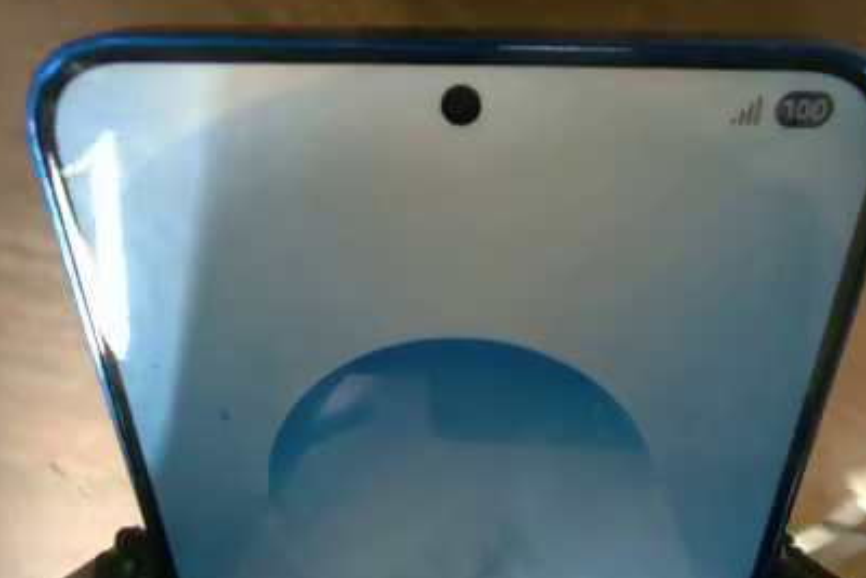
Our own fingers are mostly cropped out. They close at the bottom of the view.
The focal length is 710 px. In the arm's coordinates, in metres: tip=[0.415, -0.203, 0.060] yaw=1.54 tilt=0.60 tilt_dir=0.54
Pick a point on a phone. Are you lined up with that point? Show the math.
Phone: pixel (468, 263)
Going straight down, the gripper lands at: (470, 574)
Offset right in the picture ≈ 0.006 m
Offset up in the picture ≈ 0.047 m
Picture right, in the arm's axes = (cos(yaw), sin(yaw)) = (cos(1.54), sin(1.54)) = (0.031, 1.000)
Picture up, in the arm's axes = (-sin(yaw), cos(yaw)) = (-1.000, 0.031)
Move = offset right × picture right + offset up × picture up = 0.006 × (0.031, 1.000) + 0.047 × (-1.000, 0.031) = (-0.047, 0.007) m
New position = tip + move = (0.415, -0.203) + (-0.047, 0.007) = (0.368, -0.196) m
Distance to move = √((-0.047)² + 0.007²) = 0.048 m
Lined up (within 0.02 m)? 0.048 ≥ 0.02, so no
